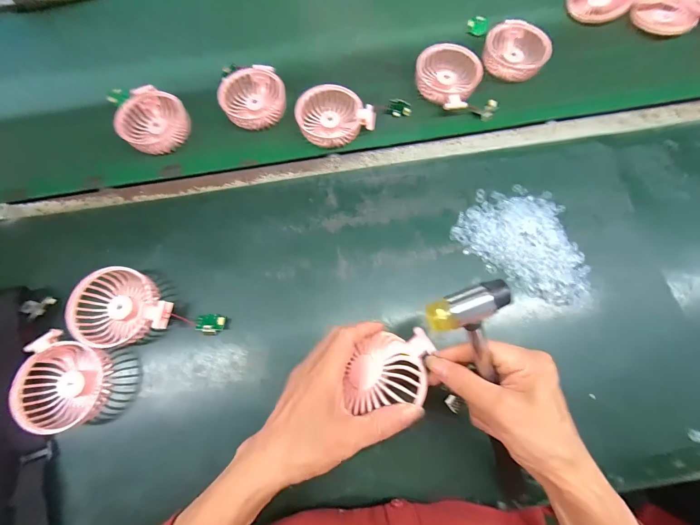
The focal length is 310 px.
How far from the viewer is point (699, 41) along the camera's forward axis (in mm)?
517

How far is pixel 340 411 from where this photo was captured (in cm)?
24.4

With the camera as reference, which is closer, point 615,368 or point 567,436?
point 567,436

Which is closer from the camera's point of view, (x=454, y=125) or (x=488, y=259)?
(x=488, y=259)

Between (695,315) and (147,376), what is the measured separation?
63.2 centimetres

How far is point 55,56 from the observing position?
631 millimetres

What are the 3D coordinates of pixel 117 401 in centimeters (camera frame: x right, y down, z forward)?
(-26.2, 15.6, 35.1)

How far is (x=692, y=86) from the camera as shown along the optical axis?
546 mm

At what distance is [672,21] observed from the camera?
47.0cm

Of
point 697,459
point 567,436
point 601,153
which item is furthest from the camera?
point 601,153

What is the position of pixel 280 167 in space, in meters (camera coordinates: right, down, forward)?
(-0.098, -0.134, 0.435)

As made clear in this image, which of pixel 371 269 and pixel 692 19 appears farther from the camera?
pixel 692 19

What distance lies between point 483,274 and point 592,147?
24.1 centimetres

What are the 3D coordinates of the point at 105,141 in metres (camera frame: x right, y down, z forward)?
(-0.327, -0.162, 0.415)

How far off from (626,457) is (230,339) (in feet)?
1.481

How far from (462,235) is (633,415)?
0.263 m

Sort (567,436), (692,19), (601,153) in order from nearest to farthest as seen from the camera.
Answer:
(567,436) < (601,153) < (692,19)

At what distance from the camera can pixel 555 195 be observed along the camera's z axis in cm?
40.9

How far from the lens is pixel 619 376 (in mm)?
344

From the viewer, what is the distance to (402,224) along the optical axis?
40.4cm

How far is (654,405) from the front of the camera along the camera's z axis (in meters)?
0.328

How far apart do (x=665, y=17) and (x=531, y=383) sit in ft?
2.056

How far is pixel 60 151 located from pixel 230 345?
0.359m
